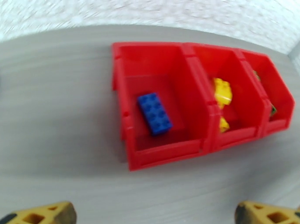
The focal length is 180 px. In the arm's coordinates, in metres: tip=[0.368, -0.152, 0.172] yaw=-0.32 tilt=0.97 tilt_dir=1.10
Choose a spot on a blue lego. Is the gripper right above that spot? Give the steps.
Blue lego: pixel (155, 113)
Going straight down, the gripper lands at: (126, 214)
Error right in the image ≈ 0.034 m
Error up in the image ≈ 0.148 m
Image right, in the arm's axes = (cos(yaw), sin(yaw)) = (cos(-0.32), sin(-0.32)) = (0.949, -0.315)
Image up, in the arm's axes = (-sin(yaw), cos(yaw)) = (0.315, 0.949)
Move = error right × image right + error up × image up = 0.034 × (0.949, -0.315) + 0.148 × (0.315, 0.949) = (0.079, 0.130) m
New position = tip + move = (0.368, -0.152) + (0.079, 0.130) = (0.447, -0.022) m
Length of the move = √(0.079² + 0.130²) = 0.152 m
Lined up (within 0.02 m)? 0.152 ≥ 0.02, so no
